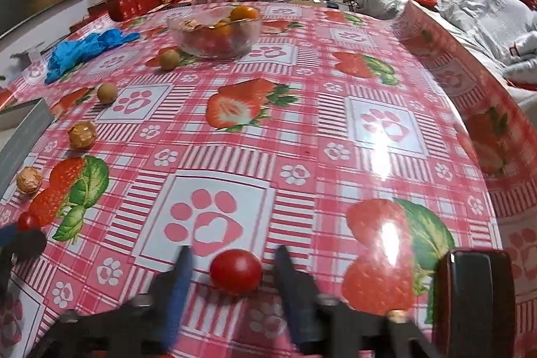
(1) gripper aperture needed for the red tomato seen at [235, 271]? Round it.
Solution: 1 in
